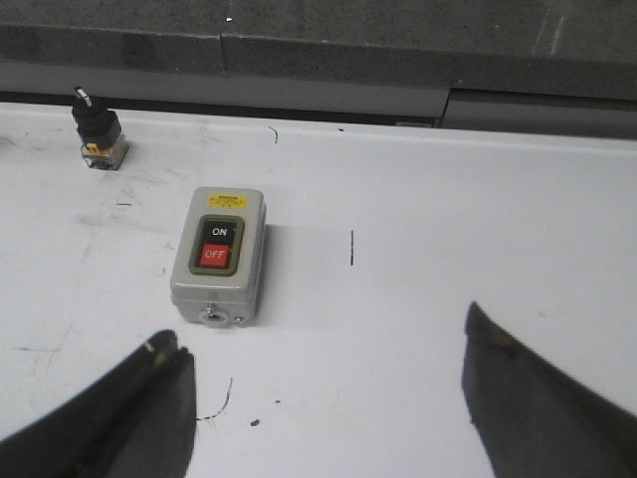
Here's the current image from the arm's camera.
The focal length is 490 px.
Still short of the grey switch box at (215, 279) after the jaws advance 0.4m straight ahead? Answer: no
Are the gripper and the grey switch box aligned to within 0.05m? Answer: no
